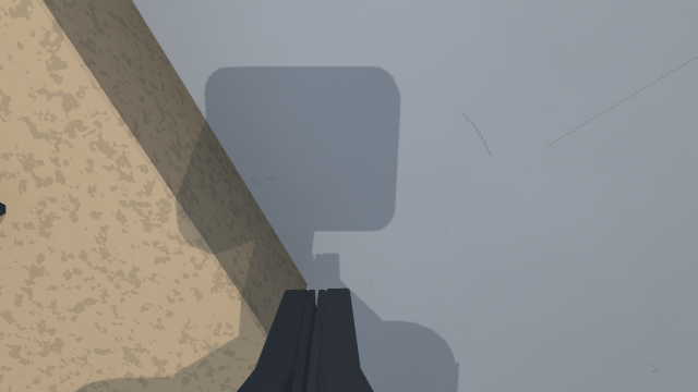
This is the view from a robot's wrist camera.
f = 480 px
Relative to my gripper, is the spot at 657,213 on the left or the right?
My answer: right.
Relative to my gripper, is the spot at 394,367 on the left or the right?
My answer: right.
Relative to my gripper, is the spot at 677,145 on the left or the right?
My answer: right.
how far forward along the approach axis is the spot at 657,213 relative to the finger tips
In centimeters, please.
The spot at 657,213 is 5.0 cm ahead.
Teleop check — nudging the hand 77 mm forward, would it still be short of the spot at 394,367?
no
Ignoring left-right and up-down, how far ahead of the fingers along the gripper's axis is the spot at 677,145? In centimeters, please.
About 5.0 cm.
